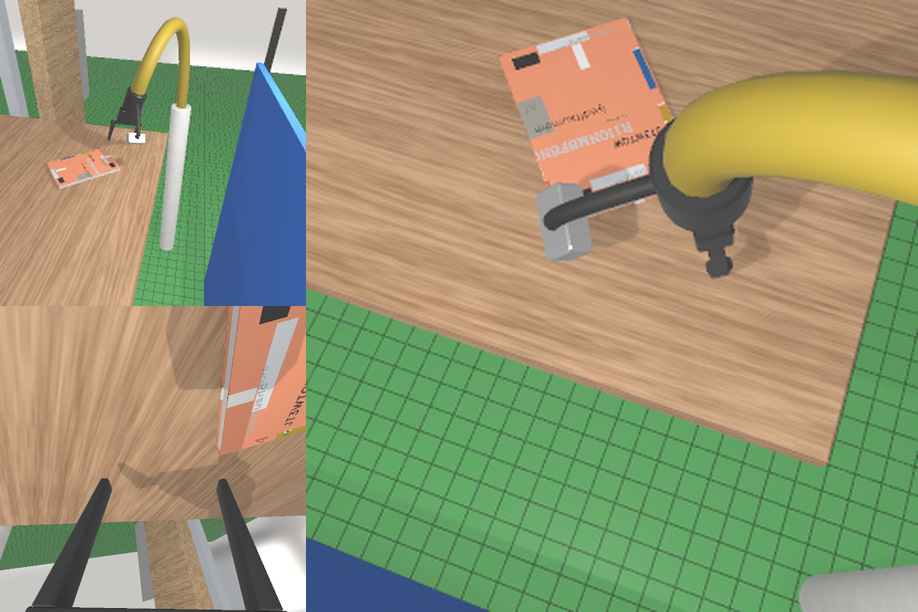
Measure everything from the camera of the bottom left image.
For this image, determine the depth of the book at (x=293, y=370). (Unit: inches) 3.6 in or so.
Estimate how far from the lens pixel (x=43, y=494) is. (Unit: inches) Close to 6.5 in.
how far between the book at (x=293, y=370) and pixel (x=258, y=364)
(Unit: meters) Around 0.028 m.
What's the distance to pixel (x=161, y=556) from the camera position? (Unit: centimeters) Looks like 147.7 cm.
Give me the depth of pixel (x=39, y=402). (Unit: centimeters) The depth is 9.9 cm.
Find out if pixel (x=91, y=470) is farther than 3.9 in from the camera Yes.
